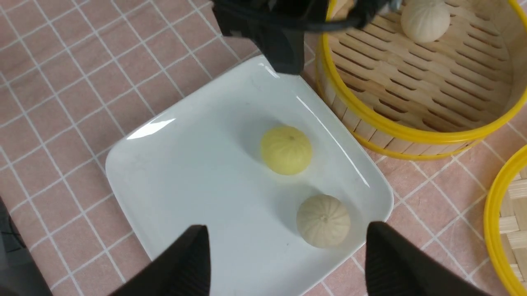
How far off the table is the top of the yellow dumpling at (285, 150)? 3.8 centimeters
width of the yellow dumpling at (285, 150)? 5.4 centimeters
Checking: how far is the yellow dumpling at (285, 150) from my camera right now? 38.9 centimeters
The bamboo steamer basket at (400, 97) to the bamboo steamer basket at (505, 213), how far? 16.4 centimeters
